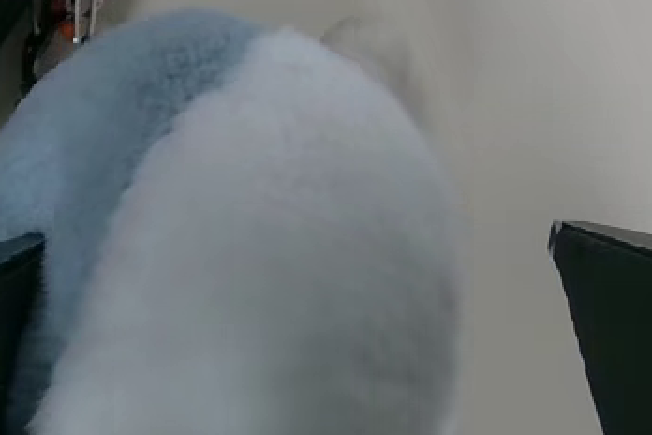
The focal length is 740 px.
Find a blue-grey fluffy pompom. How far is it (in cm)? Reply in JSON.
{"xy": [235, 308], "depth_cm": 8.1}
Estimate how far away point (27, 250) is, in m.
0.087
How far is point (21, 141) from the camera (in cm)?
9.8
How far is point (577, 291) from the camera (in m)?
0.096
